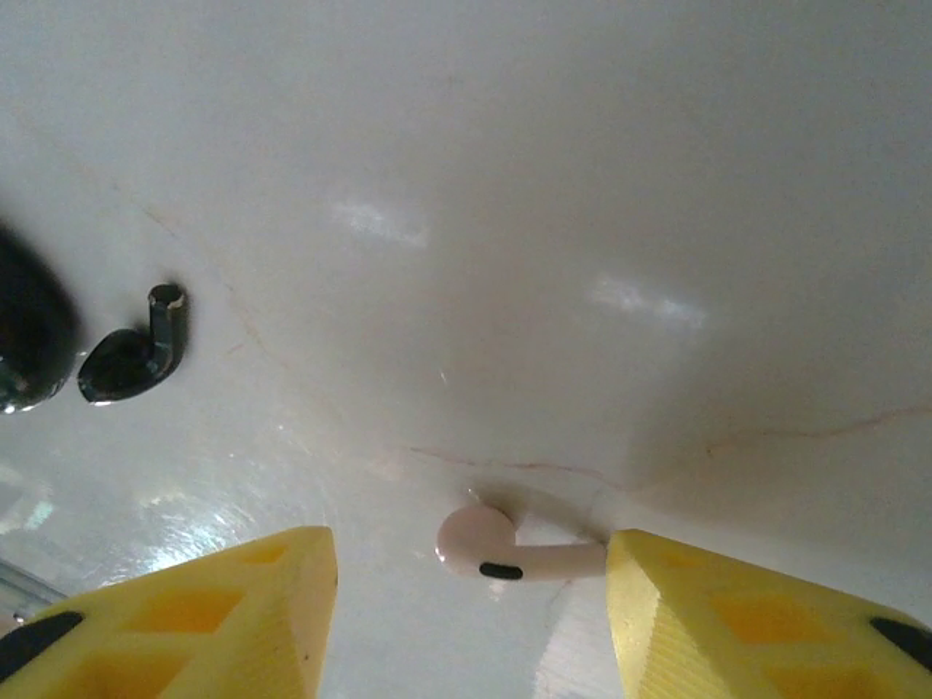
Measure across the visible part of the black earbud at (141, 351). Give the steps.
Physical size ≈ 1.3 cm
Edges: (119, 330), (167, 377)
Size in the image = sqrt((167 - 119)^2 + (377 - 330)^2) = 67 px
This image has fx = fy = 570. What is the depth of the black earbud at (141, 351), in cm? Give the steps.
Distance from the camera = focal length * physical size / size in the image = 570 * 1.3 / 67 = 11.1 cm
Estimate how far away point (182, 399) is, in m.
0.13
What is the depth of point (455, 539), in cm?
11.1
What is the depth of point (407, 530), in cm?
13.2
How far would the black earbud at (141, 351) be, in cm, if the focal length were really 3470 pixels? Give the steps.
Distance from the camera = focal length * physical size / size in the image = 3470 * 1.3 / 67 = 67.3 cm
